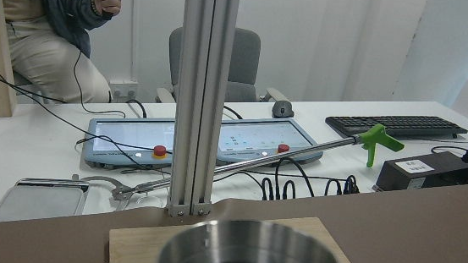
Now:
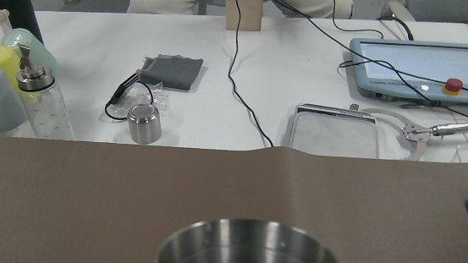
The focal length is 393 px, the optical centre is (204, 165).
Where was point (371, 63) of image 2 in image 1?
[96, 138]
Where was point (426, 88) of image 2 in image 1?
[139, 155]
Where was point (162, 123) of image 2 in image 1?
out of view
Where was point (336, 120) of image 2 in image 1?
[47, 190]
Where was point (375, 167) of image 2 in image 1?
[37, 226]
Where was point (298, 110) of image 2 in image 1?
[16, 185]
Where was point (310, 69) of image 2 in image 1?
[48, 148]
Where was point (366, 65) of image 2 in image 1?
[93, 140]
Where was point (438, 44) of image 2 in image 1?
[161, 119]
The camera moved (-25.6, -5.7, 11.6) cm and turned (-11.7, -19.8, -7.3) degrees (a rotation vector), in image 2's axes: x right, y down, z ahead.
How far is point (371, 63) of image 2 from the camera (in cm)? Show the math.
Match in image 1: (96, 138)
Lens distortion: small
Without the rotation = (96, 138) rotated by (11.7, 19.8, 7.3) degrees = (243, 52)
Parallax in x = 243 - 371 = -128 px
Pixels from centre = 243 - 204 = 39 px
Depth = (focal length · move right - pixels from centre · move ahead) / parallax = (393 · (-25.6) - 39 · 11.6) / (-128) = (-10060.8 - 452.4) / (-128) = -10513.2 / (-128) = 82.1 cm
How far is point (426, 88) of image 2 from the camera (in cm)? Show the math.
Match in image 1: (139, 155)
Lens distortion: small
Without the rotation = (139, 155) rotated by (11.7, 19.8, 7.3) degrees = (284, 73)
Parallax in x = 284 - 426 = -142 px
Pixels from centre = 284 - 204 = 80 px
Depth = (focal length · move right - pixels from centre · move ahead) / parallax = (393 · (-25.6) - 80 · 11.6) / (-142) = (-10060.8 - 928) / (-142) = -10988.8 / (-142) = 77.4 cm
